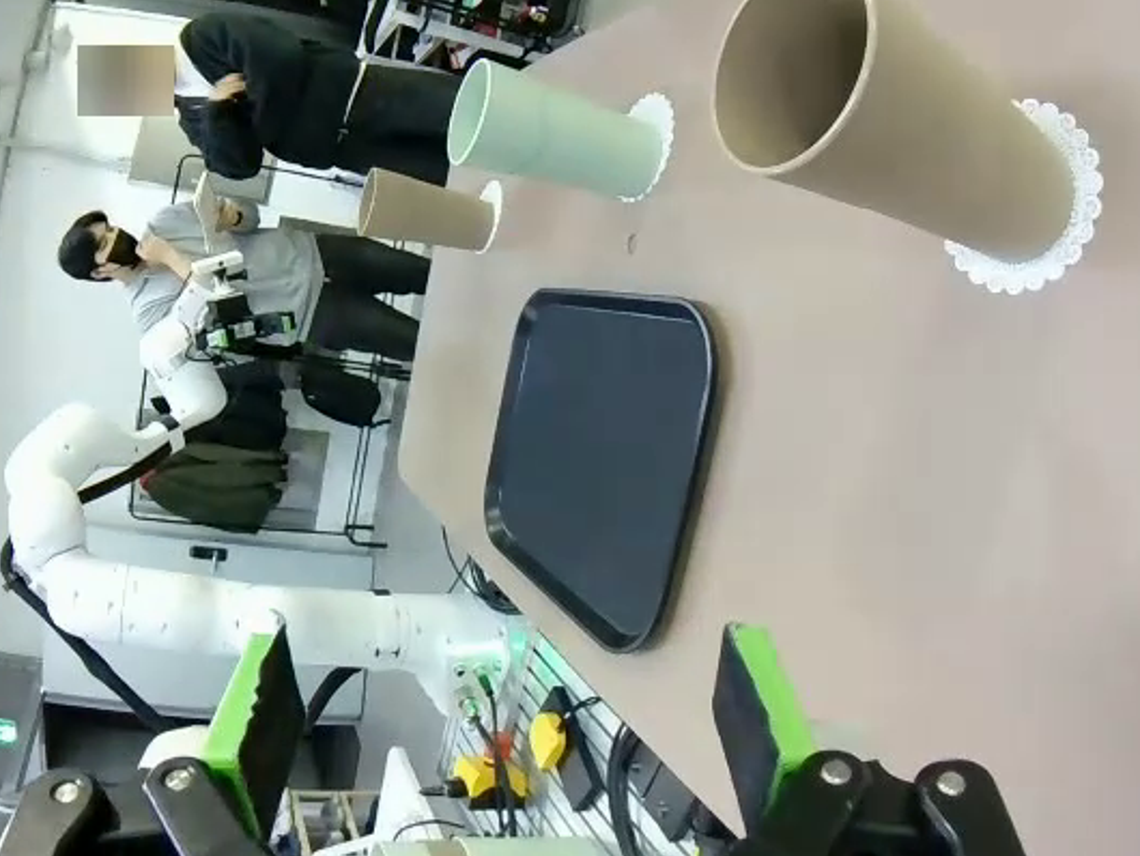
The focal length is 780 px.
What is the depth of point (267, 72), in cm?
199.1
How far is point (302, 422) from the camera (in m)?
4.448
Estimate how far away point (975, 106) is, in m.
0.222
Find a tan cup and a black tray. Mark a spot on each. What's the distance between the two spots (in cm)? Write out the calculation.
Tan cup: at (945, 166), depth ~ 23.0 cm
Black tray: at (609, 386), depth ~ 63.6 cm
Difference in the image plane ~ 8.0 cm
Depth difference = 63.6 - 23.0 = 40.6 cm
Straight-line distance = sqrt(difference in the image plane**2 + depth difference**2) = sqrt(8.0**2 + 40.6**2) = 41.4 cm
